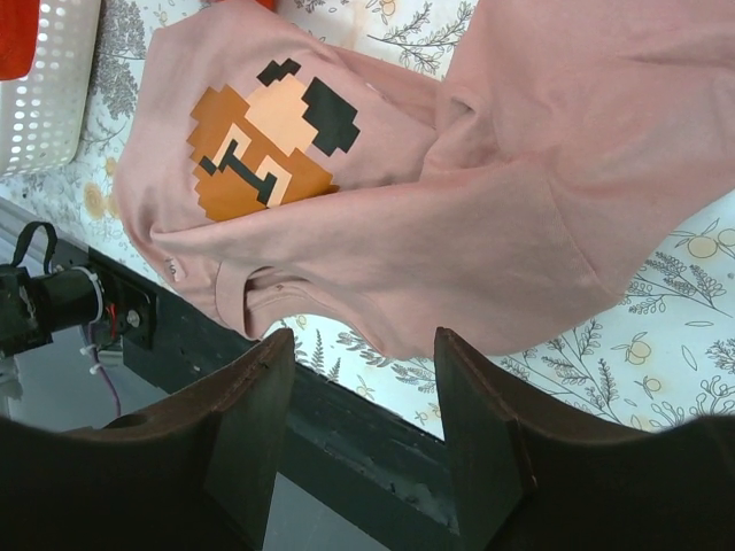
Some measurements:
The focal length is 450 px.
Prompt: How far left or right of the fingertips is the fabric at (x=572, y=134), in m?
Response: Just about 0.090 metres to the right.

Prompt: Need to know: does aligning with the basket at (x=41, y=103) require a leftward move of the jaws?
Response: yes

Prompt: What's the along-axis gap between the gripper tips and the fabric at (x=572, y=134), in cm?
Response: Estimated 9.4 centimetres.

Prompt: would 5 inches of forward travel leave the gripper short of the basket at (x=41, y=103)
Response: yes

